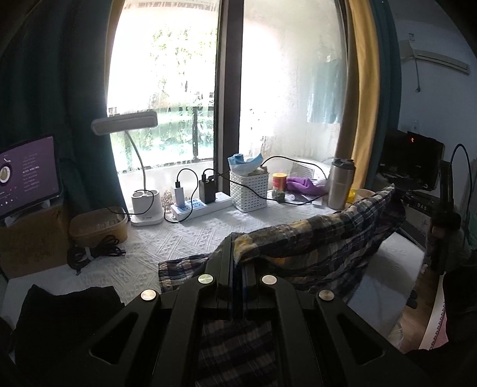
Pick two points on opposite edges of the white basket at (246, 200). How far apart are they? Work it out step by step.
Actual size ≈ 11.7 cm
Edges: (230, 191), (267, 193)
Size in the image = √((267 - 230)² + (193 - 191)²) = 37 px
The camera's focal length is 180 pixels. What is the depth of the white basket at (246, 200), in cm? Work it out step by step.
Distance from the camera = focal length · actual size / size in the image = 180 · 11.7 / 37 = 56.9 cm
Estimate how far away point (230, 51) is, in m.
0.465
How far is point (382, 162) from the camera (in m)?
1.015
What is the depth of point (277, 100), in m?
0.644
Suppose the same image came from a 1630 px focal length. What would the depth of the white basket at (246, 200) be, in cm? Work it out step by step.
Distance from the camera = focal length · actual size / size in the image = 1630 · 11.7 / 37 = 515.4 cm
